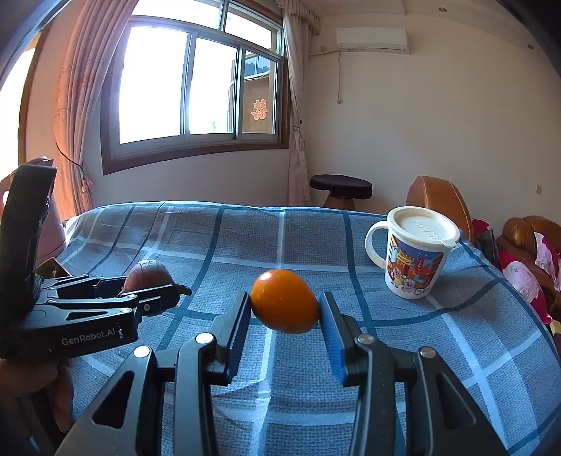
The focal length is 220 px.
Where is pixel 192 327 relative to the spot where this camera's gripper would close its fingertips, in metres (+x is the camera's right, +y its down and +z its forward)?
(-0.096, 0.053, 0.071)

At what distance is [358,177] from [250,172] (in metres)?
1.19

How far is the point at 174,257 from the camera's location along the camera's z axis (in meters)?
0.30

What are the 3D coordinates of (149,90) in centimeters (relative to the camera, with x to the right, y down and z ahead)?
(-86.1, -97.8, 92.9)

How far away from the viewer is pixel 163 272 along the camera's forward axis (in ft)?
0.53

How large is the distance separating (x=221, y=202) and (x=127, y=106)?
3.501 feet

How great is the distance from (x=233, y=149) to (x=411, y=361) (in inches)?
71.25

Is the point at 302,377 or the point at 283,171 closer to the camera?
the point at 302,377

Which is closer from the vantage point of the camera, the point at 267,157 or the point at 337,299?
the point at 337,299

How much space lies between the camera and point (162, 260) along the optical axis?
296 millimetres

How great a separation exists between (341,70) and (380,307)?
260.9 centimetres

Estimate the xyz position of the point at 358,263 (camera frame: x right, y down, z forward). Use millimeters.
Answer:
(113, 32, 307)

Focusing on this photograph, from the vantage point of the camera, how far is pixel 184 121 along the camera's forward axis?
48.24 inches

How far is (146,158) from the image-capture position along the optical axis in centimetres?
103.7

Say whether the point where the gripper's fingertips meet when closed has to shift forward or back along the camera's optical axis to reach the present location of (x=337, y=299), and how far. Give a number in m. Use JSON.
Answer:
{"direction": "forward", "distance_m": 0.121}

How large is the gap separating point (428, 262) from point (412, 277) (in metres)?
0.03

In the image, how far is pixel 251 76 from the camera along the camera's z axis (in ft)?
5.30

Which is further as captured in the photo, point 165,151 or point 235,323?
point 165,151

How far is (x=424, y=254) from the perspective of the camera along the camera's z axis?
20.2 cm

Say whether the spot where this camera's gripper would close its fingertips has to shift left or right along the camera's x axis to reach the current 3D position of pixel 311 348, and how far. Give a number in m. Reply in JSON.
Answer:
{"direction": "right", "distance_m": 0.026}

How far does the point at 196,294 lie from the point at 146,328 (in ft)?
0.26

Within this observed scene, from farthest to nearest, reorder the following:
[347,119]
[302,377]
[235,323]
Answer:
[347,119] → [302,377] → [235,323]

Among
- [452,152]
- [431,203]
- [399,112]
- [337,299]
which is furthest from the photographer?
[399,112]

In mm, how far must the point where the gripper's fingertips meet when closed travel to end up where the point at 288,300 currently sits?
22

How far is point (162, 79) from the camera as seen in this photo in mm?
961

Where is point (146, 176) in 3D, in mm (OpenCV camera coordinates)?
(-829, -396, 1080)

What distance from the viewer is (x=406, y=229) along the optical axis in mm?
227
